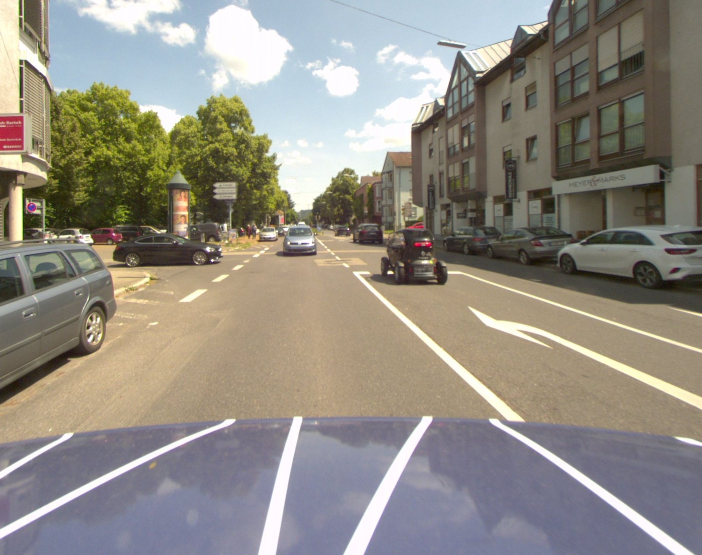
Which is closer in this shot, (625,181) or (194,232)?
(625,181)

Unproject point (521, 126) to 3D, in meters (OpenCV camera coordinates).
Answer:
(9.26, -8.44, 21.81)

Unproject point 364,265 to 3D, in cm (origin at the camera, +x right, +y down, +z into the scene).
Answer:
(44, -59, 1660)

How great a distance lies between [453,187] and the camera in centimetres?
2942

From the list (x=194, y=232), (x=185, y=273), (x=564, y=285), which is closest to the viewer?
(x=564, y=285)

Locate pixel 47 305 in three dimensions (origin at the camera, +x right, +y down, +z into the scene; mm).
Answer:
(-3263, 315, 3764)

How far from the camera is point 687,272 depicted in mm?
9609

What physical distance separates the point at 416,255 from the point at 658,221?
40.3ft

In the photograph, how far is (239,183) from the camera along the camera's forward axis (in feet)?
109

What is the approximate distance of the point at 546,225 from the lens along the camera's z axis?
20785 millimetres

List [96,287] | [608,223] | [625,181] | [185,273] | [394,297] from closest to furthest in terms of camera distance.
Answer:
[96,287]
[394,297]
[185,273]
[625,181]
[608,223]

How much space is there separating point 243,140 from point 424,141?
1716 cm

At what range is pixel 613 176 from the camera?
52.0 ft

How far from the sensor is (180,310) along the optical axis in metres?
7.64

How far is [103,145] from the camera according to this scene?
109ft

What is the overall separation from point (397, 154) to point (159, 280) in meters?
57.1

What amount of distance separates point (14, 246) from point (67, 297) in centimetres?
566

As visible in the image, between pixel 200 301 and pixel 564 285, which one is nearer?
pixel 200 301

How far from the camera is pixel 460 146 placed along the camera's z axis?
27646 mm

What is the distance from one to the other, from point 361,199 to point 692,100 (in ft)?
215

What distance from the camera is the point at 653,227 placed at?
16635mm

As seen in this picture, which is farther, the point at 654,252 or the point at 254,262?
the point at 254,262

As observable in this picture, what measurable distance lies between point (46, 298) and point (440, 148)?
32.8 m
